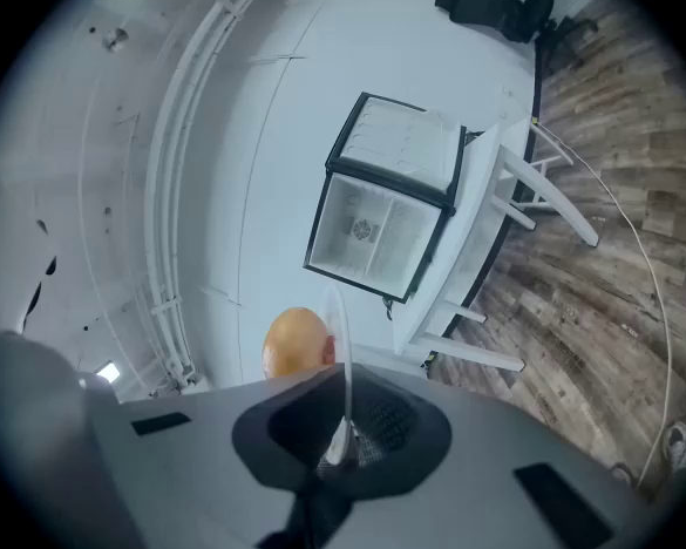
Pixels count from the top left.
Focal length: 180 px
### camera to pixel [245, 374] distance pls
In centimeters, please.
218 cm

### Q: distance between pixel [245, 374] and pixel [257, 285]? In centimeters, please.
154 cm

### Compute the norm of the vector from pixel [230, 170] to pixel [252, 124]. In centimeters, please.
46 cm

### what is distance of pixel [284, 279] to the camera
In centimeters, please.
157 cm

### From where this photo was taken, how far away is pixel [252, 124]? In centimeters, please.
118 cm

### Using depth, how far is pixel [284, 279] from pixel [362, 356]? In centimeters, please.
100 cm

### Depth of pixel [479, 272] from the viewer? In centimeters, please.
116 cm

### Along the viewing direction, how far away is pixel [257, 285]? In centimeters, please.
165 cm

